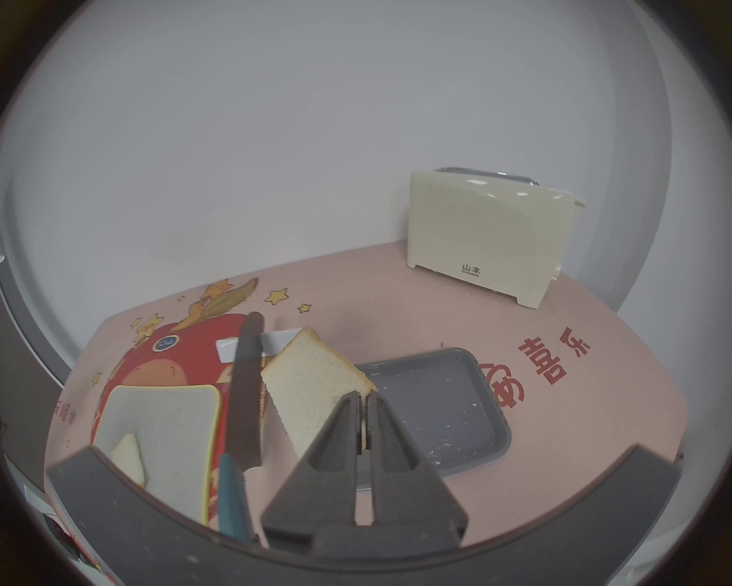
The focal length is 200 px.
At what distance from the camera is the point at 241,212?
321 mm

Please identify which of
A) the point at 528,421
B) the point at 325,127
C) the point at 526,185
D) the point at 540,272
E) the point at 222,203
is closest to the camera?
the point at 528,421

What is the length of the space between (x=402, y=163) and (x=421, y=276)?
0.740 ft

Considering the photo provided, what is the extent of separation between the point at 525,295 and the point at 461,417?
0.638 feet

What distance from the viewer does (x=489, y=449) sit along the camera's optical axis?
0.117m

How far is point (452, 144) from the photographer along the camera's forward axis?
12.89 inches

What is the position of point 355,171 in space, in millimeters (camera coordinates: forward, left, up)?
(329, 20, 224)

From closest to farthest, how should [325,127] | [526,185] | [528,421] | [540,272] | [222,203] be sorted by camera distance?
[528,421] → [526,185] → [540,272] → [325,127] → [222,203]

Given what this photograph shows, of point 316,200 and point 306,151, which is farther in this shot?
point 316,200

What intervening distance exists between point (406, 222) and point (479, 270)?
0.211m

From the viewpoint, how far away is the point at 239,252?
364 millimetres

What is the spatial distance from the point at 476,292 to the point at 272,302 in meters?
0.320

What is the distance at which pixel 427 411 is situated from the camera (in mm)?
156

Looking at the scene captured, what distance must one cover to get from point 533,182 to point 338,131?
0.308 metres

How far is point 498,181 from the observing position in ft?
0.618

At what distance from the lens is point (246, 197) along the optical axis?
1.012 ft

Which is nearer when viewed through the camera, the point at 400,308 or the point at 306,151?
the point at 400,308

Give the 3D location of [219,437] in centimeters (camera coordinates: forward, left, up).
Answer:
(13.8, 14.4, -14.3)

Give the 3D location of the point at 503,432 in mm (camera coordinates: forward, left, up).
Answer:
(120, -113, -114)

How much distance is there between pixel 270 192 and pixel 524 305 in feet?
1.498

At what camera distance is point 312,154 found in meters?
0.296

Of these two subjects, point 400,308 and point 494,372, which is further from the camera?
point 400,308

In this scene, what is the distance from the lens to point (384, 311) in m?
0.264
